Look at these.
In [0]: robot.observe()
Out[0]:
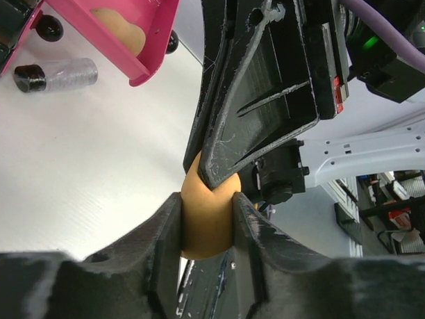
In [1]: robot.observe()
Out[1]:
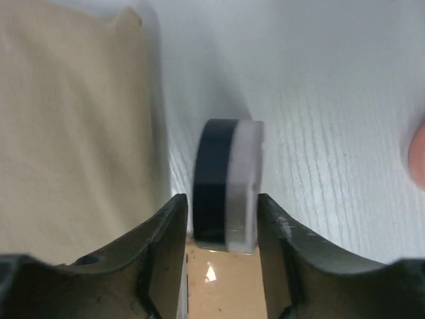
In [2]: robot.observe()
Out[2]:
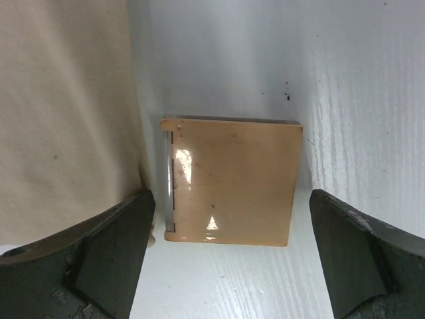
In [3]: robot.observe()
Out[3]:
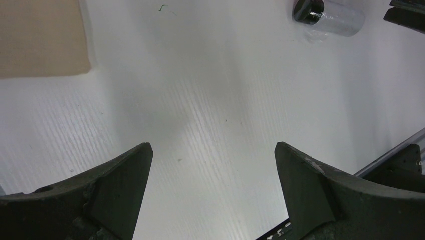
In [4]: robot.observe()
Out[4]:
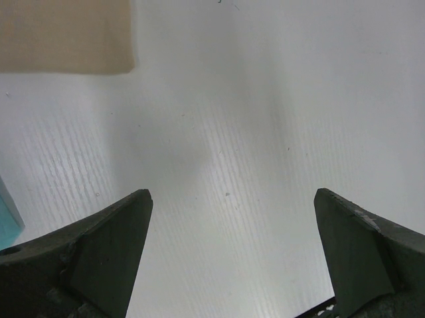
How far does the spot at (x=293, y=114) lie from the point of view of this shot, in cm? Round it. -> about 25 cm
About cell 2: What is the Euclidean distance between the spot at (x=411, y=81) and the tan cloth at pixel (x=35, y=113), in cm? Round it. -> about 17 cm
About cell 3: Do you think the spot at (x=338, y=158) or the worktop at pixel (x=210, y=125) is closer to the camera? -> the worktop at pixel (x=210, y=125)
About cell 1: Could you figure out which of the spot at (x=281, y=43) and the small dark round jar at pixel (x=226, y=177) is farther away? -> the spot at (x=281, y=43)
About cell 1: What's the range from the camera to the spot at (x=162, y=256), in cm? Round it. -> about 9 cm
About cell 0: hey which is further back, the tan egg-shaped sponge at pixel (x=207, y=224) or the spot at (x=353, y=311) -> the tan egg-shaped sponge at pixel (x=207, y=224)
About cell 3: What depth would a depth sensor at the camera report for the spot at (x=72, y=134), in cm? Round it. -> about 20 cm
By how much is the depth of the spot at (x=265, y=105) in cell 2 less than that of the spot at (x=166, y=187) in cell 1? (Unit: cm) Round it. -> 5 cm
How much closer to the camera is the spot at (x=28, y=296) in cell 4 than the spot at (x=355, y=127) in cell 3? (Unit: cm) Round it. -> 28 cm
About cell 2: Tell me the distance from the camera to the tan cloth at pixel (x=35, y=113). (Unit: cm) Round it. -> about 13 cm
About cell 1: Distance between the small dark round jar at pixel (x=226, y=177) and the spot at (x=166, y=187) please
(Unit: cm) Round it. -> about 7 cm
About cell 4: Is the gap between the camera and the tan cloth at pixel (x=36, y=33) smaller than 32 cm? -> yep
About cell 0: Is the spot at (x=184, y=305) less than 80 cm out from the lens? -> yep
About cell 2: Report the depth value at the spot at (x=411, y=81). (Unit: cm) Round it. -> about 13 cm
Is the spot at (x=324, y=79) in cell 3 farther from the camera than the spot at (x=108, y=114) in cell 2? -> yep
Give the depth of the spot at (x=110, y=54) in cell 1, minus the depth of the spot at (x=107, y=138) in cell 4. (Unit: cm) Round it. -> -7 cm
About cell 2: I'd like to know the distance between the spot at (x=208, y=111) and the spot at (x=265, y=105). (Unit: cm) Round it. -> about 3 cm
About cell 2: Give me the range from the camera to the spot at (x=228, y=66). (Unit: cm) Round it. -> about 13 cm
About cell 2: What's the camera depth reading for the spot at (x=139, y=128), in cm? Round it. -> about 13 cm
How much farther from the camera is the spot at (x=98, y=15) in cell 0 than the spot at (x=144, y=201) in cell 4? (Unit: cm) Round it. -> 14 cm
